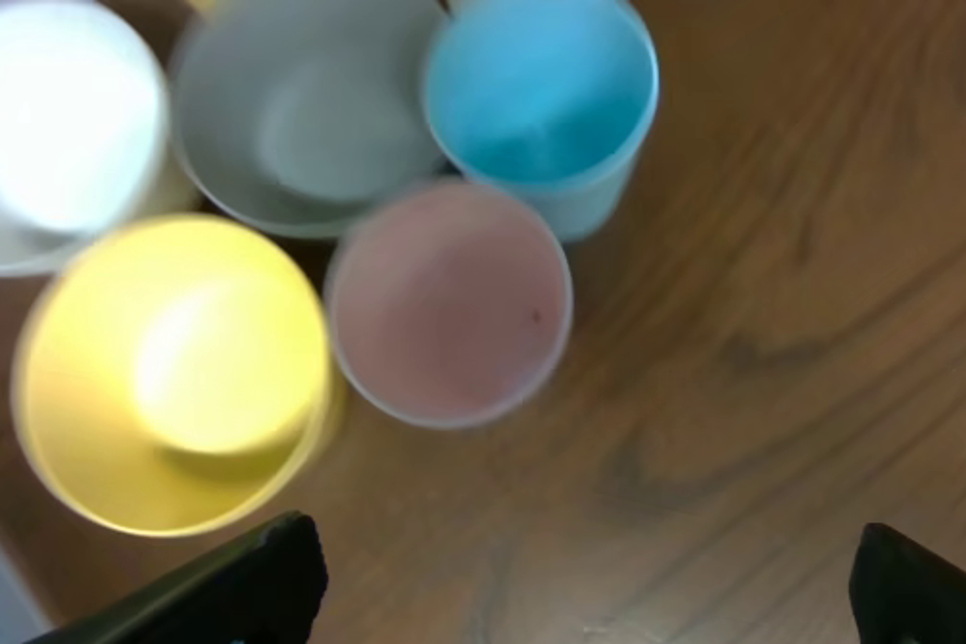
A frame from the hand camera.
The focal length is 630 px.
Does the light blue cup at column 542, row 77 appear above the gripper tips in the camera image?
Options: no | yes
yes
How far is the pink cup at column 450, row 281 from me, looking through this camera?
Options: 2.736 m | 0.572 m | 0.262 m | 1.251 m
0.262 m
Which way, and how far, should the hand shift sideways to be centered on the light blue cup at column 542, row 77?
Left 0.016 m
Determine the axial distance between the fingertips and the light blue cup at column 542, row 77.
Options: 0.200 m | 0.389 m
0.200 m
